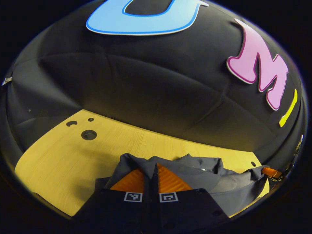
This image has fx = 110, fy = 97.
Quick one: the spot at <156, 187> or the spot at <217, 107>, which is farther out from the camera?
A. the spot at <156, 187>
B. the spot at <217, 107>
B
Looking at this photo, what's the depth of the spot at <167, 139>?
A. 57.7 centimetres
B. 37.6 centimetres
B
I'm checking: the spot at <150, 42> further than 7 centimetres from the camera?
A. Yes
B. No
A
